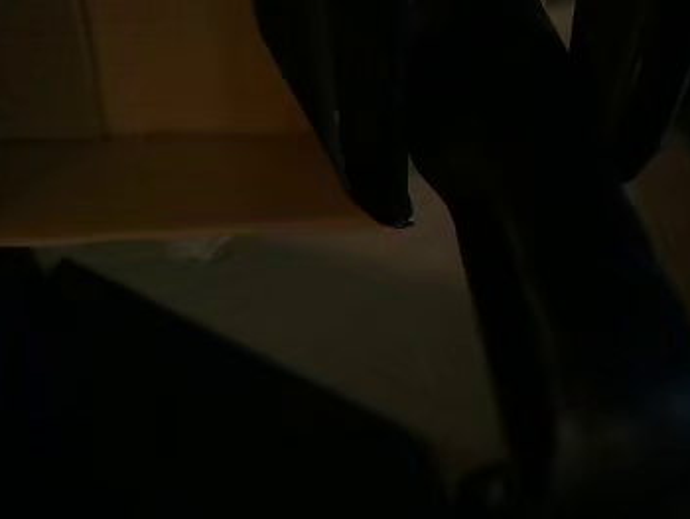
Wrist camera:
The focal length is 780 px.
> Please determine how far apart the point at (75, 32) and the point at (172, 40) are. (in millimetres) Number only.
87
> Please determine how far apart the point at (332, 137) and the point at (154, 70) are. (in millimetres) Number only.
767
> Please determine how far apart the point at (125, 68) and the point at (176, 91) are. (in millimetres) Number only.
53
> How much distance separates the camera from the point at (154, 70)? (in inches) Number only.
31.7
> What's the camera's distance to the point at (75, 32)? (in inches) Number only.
30.2
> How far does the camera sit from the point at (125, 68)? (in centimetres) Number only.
80.1
